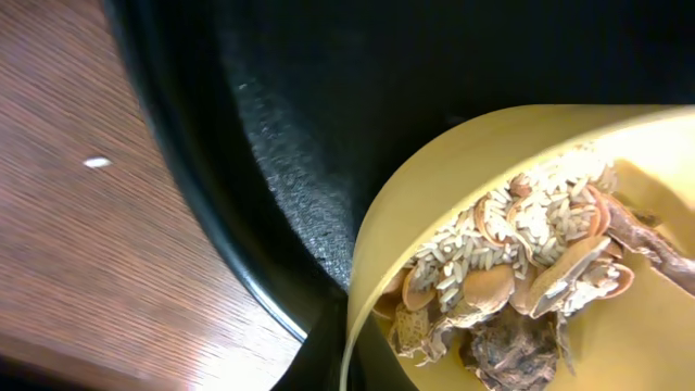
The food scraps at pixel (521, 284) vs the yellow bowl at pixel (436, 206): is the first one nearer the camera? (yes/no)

No.

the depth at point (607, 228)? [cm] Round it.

11

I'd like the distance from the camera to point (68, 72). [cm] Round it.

9

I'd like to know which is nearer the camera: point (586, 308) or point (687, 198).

point (687, 198)

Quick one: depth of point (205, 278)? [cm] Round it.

13

